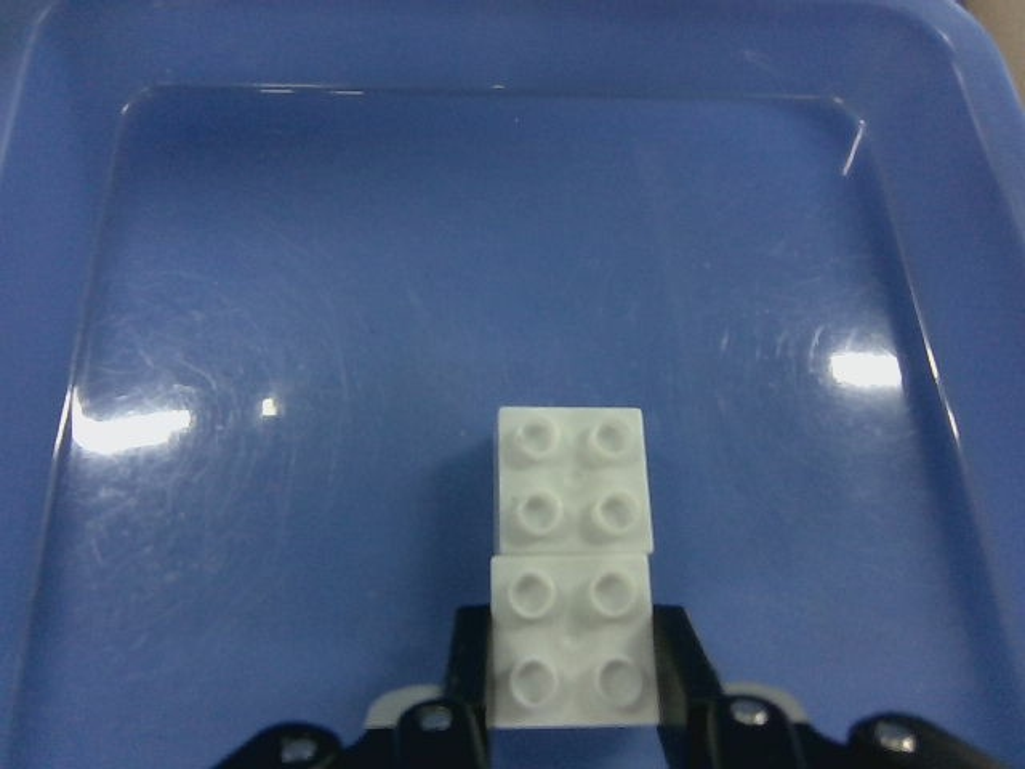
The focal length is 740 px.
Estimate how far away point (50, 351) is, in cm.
17.6
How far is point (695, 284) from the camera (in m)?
0.201
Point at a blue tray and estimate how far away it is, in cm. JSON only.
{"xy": [311, 233], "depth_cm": 19.9}
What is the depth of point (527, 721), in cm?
13.7
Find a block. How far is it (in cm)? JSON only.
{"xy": [570, 468], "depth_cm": 15.6}
